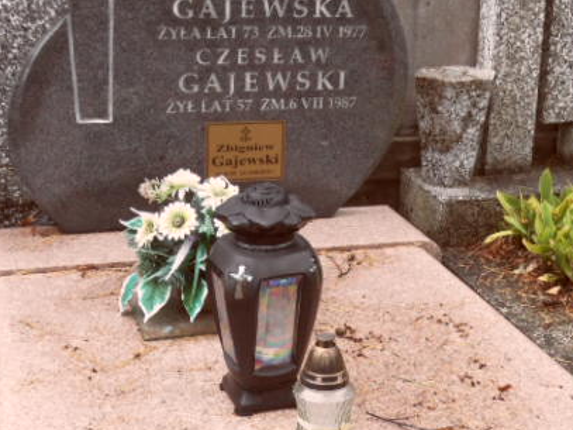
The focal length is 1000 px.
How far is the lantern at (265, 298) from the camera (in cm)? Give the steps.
Opposite edges: (261, 182), (272, 411)
Actual size ≈ 35.5 cm
Apparent size = sqrt((272 - 261)^2 + (411 - 182)^2) = 229 px
Depth = focal length * actual size / apparent size = 1000 * 35.5 / 229 = 155.0 cm
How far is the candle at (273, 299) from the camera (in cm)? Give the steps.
Opposite edges: (255, 182), (283, 409)
Actual size ≈ 35.5 cm
Apparent size = sqrt((283 - 255)^2 + (409 - 182)^2) = 229 px
Depth = focal length * actual size / apparent size = 1000 * 35.5 / 229 = 155.0 cm
